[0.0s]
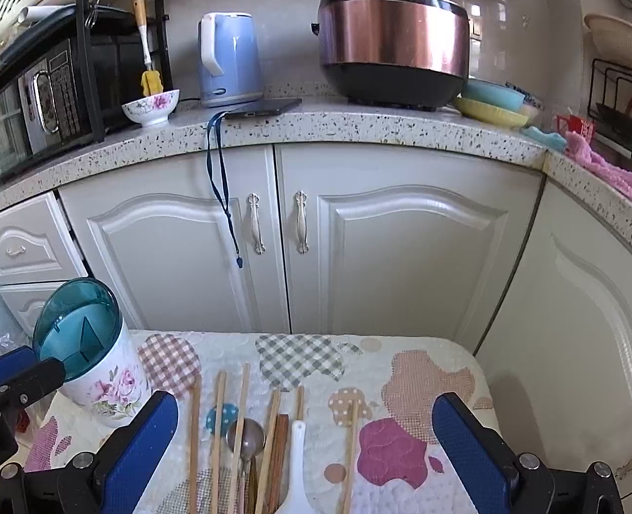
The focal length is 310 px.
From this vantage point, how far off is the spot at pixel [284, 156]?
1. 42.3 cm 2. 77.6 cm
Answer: 1. 42.3 cm
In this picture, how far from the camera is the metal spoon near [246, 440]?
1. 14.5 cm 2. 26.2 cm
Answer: 2. 26.2 cm
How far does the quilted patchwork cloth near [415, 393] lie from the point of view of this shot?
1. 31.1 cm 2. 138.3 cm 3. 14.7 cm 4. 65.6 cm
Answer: 1. 31.1 cm
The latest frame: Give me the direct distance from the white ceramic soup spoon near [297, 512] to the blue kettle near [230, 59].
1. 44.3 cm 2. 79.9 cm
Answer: 2. 79.9 cm
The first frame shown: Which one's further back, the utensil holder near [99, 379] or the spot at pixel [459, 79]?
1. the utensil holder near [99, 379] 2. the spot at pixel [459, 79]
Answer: 2. the spot at pixel [459, 79]
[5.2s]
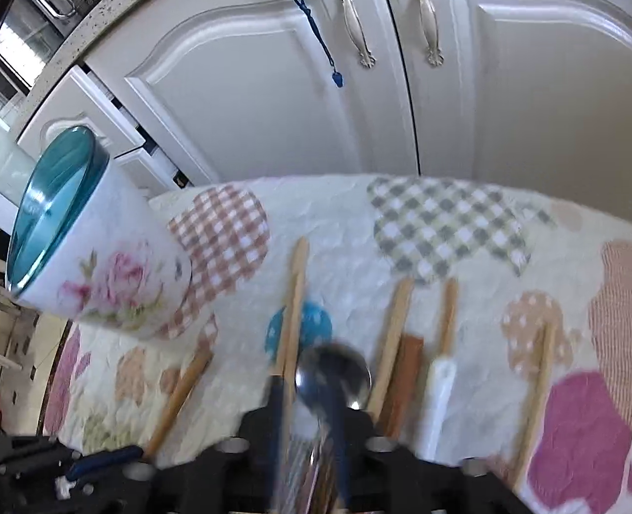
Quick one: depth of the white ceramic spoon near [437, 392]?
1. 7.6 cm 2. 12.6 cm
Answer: 2. 12.6 cm
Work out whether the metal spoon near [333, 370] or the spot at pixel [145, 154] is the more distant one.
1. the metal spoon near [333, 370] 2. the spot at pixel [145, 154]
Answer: 2. the spot at pixel [145, 154]
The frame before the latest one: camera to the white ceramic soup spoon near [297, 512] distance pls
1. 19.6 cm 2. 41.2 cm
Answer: 1. 19.6 cm
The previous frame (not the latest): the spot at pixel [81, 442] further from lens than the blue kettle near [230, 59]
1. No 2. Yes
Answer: 1. No
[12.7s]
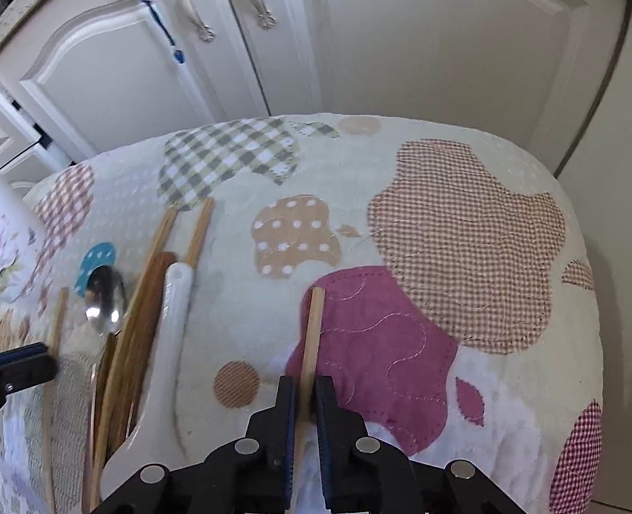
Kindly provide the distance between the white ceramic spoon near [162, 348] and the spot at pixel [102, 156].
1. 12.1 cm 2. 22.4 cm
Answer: 2. 22.4 cm
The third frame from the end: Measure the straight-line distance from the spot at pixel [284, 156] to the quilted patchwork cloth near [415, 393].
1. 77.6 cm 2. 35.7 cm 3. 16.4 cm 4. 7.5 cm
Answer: 2. 35.7 cm
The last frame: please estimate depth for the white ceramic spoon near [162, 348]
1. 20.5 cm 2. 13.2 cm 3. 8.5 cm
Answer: 2. 13.2 cm
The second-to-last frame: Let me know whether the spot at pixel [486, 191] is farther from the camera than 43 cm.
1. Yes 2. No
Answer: 2. No
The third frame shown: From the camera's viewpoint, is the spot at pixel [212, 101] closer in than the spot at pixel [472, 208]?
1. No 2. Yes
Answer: 1. No
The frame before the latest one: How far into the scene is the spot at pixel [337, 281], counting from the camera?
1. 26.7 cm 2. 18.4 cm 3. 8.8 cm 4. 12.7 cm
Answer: 2. 18.4 cm
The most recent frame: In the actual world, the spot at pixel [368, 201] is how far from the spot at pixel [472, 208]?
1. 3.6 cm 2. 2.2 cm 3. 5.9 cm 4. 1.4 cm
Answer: 3. 5.9 cm
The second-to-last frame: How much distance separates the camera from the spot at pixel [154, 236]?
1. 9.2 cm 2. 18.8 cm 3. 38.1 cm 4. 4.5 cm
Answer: 2. 18.8 cm
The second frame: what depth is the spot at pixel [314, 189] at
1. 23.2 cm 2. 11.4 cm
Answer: 1. 23.2 cm
